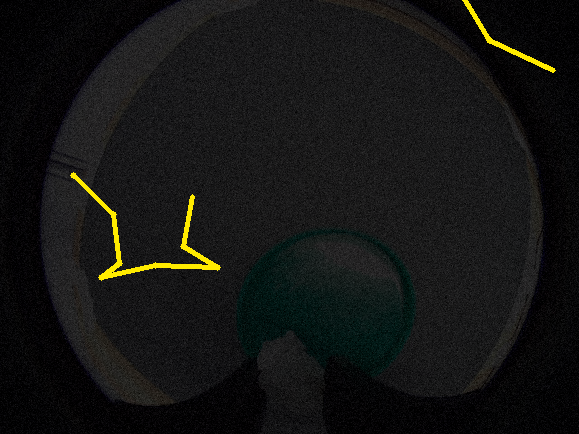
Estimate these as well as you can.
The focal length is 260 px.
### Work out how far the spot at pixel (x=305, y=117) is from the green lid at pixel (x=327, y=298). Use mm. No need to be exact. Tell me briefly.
About 91 mm.

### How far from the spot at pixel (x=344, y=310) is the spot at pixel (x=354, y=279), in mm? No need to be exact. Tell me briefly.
I'd say 15 mm.

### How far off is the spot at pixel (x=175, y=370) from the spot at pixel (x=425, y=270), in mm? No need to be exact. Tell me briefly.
It's about 164 mm.

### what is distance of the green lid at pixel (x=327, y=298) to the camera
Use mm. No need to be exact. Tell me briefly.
Maybe 112 mm.

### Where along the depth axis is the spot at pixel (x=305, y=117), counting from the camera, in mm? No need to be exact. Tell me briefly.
I'd estimate 124 mm.

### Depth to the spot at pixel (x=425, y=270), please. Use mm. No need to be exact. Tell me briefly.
Estimated at 111 mm.

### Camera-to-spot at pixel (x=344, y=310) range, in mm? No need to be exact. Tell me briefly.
Somewhere near 110 mm.

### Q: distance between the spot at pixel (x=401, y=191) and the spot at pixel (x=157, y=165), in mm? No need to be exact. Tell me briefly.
Somewhere around 139 mm.

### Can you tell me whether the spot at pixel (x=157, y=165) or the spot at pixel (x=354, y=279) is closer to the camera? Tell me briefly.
Pretty sure it's the spot at pixel (x=354, y=279).

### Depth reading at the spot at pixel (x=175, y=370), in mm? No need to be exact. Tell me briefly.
120 mm from the camera.

